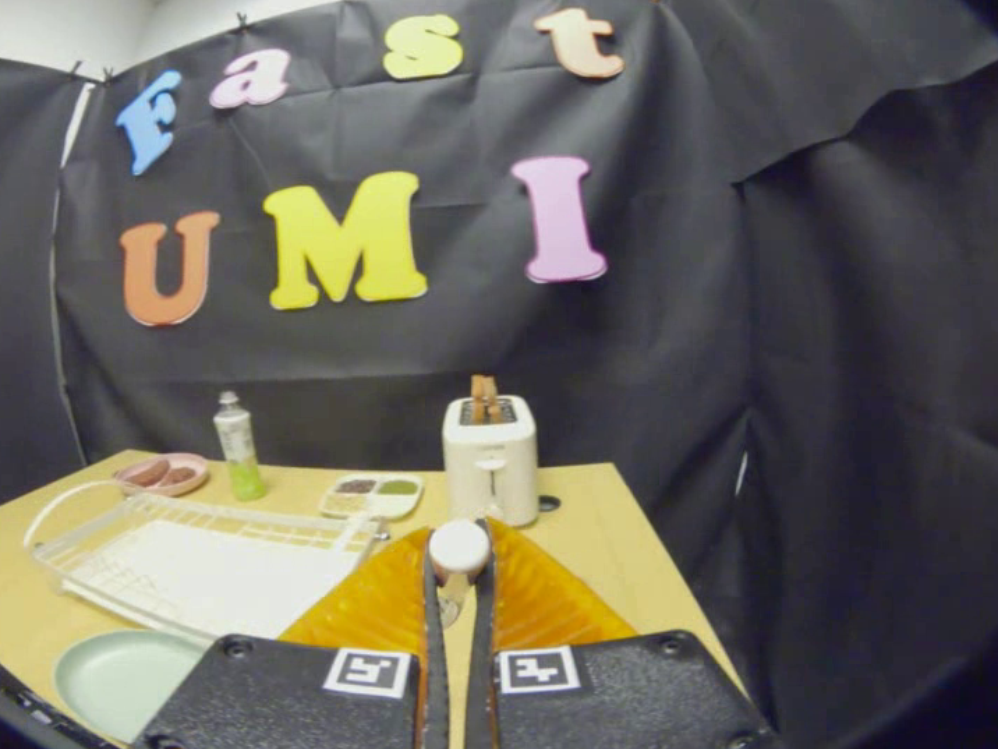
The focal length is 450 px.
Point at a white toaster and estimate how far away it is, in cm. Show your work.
Position in the image: (487, 449)
Edges: (445, 464), (535, 459)
Span in the image = √((535 − 445)² + (464 − 459)²) = 90 px
Actual span ≈ 12.0 cm
Depth = focal length × actual span / span in the image = 450 × 12.0 / 90 = 60.0 cm
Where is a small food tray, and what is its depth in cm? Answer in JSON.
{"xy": [370, 495], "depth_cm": 70.1}
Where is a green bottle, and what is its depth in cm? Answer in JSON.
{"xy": [233, 419], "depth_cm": 67.7}
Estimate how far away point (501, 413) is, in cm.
64.2
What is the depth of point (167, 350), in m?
0.923
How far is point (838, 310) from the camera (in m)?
0.549
